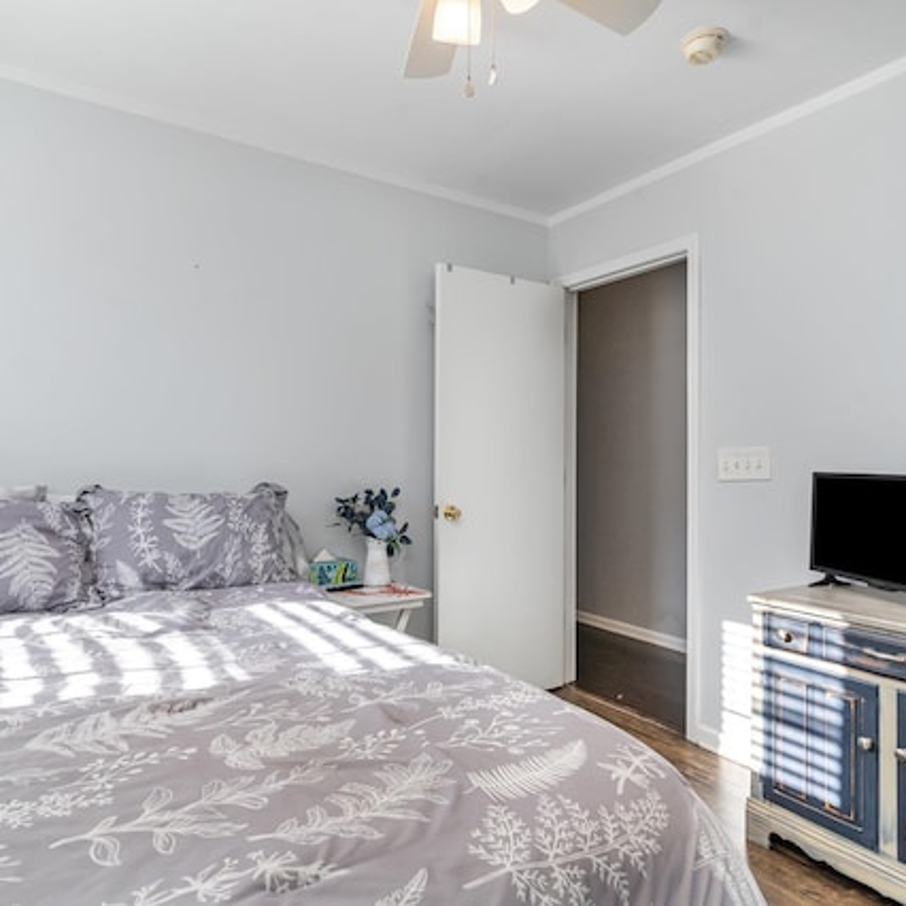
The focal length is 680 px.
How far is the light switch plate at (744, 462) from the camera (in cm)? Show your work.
Edges: (716, 465), (771, 464)
Actual size ≈ 22.3 cm
Size in the image = √((771 − 716)² + (465 − 464)²) = 55 px
Distance = focal length × actual size / size in the image = 680 × 22.3 / 55 = 275.7 cm
